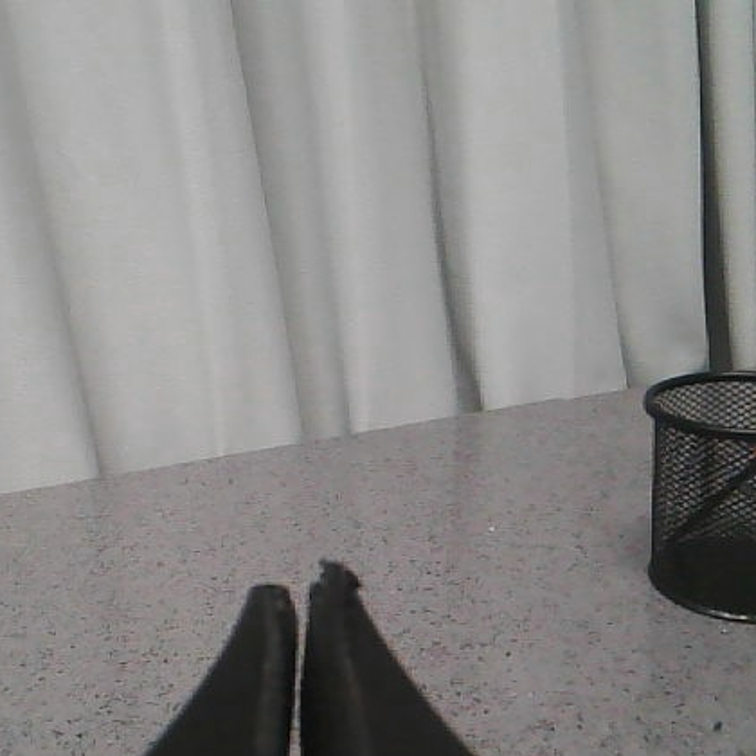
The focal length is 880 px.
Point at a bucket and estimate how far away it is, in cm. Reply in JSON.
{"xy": [744, 503], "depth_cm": 39.8}
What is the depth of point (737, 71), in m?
0.710
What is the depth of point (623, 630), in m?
0.421
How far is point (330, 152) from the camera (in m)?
0.642
